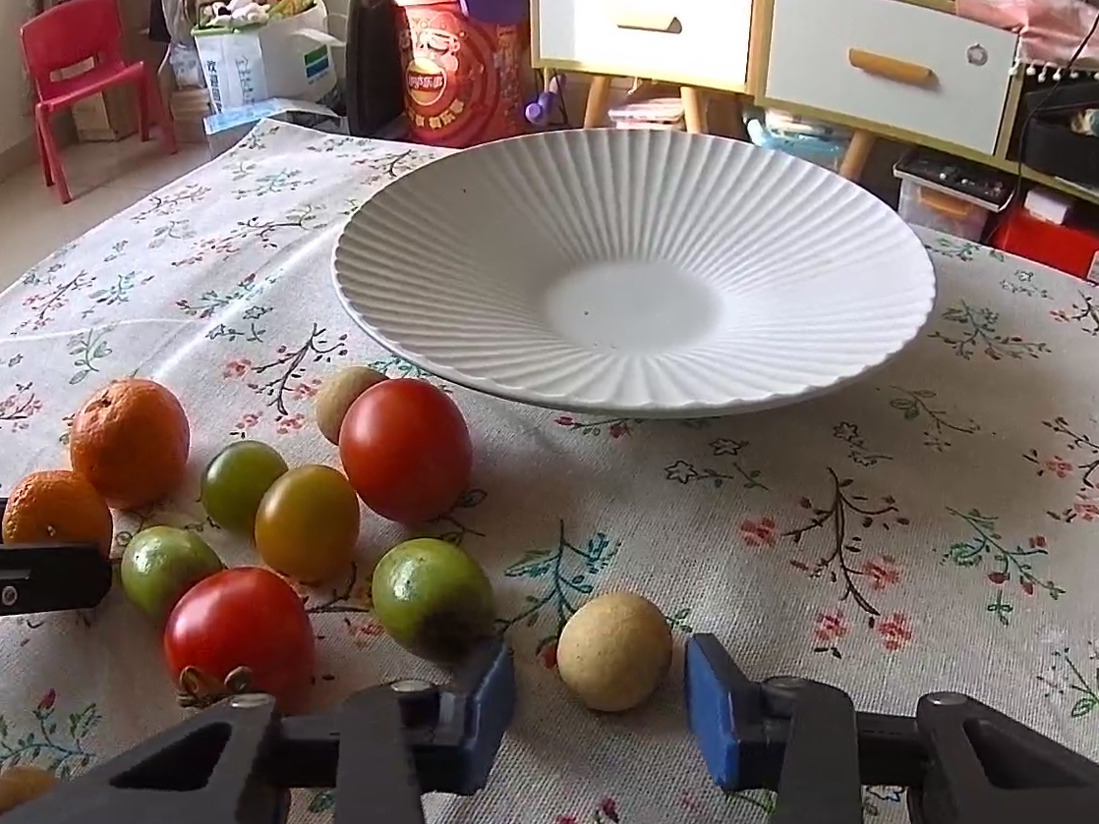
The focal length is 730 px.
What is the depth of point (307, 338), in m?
0.262
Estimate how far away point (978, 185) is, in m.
0.914
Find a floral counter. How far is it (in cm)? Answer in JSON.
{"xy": [1095, 524], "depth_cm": 19.2}
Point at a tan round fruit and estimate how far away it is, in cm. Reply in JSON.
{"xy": [613, 652], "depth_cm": 14.8}
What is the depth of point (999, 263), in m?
0.307
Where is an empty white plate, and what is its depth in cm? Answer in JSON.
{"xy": [456, 279], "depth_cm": 25.0}
